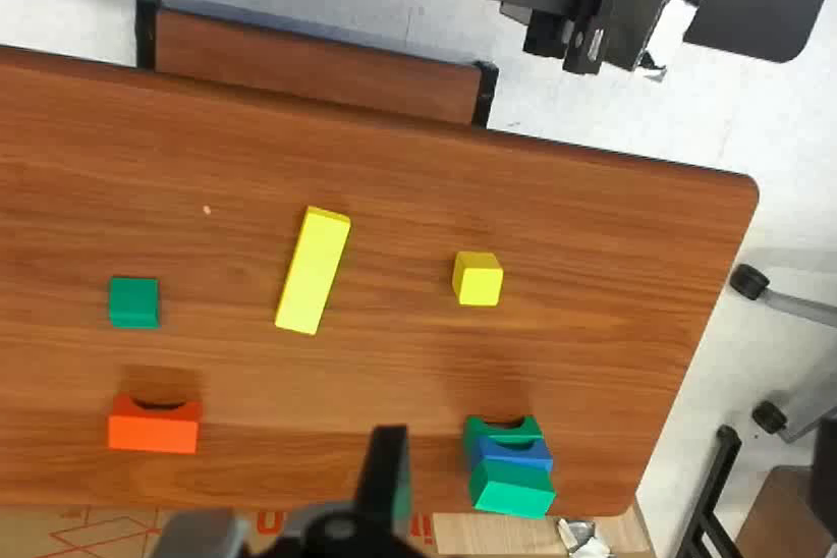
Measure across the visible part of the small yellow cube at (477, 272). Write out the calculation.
True size ≈ 3.7 cm
Opposite edges: (476, 306), (479, 253)
Apparent size = sqrt((479 - 476)^2 + (306 - 253)^2) = 53 px
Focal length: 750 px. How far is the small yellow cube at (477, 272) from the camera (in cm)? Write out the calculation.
Distance = focal length * true size / apparent size = 750 * 3.7 / 53 = 52.4 cm
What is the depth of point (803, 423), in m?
1.610
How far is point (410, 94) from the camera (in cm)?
101.3
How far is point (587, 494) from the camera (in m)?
0.705
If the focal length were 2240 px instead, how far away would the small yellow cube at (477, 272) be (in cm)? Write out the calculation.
Distance = focal length * true size / apparent size = 2240 * 3.7 / 53 = 156.4 cm
